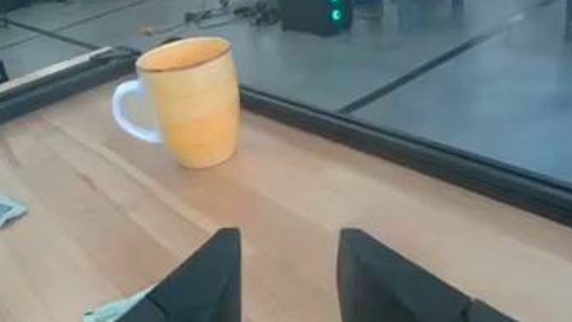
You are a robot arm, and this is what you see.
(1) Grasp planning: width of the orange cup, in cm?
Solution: roughly 12.0 centimetres
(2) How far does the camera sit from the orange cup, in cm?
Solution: roughly 46.5 centimetres
